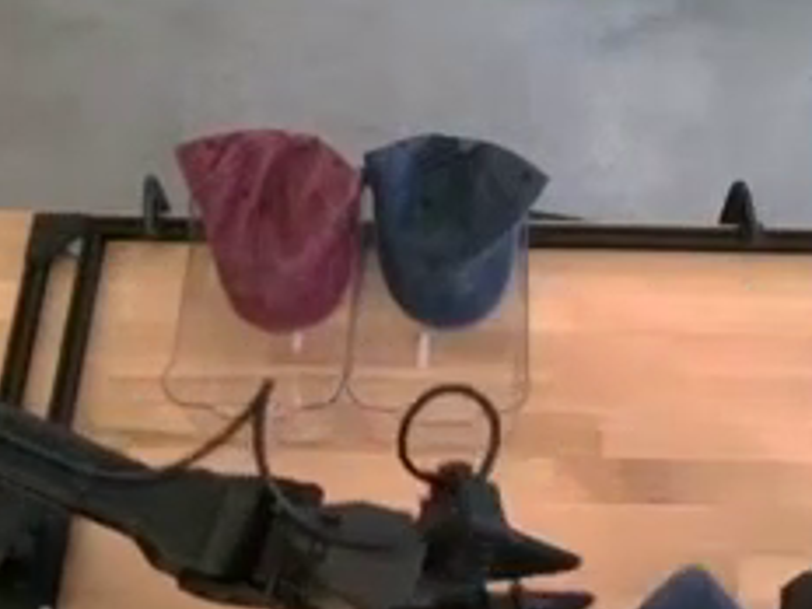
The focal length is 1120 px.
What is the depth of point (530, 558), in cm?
77.5
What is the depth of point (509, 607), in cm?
71.0
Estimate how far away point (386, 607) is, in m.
0.705
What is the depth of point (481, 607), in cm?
72.6
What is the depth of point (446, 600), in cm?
71.4
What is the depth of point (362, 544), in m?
0.627
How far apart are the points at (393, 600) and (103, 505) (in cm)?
18.6
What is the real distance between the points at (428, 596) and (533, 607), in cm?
6.9
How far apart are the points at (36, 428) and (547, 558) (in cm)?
34.4
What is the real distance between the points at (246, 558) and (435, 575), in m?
0.117
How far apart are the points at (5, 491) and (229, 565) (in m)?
0.337
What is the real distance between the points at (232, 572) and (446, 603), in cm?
13.7
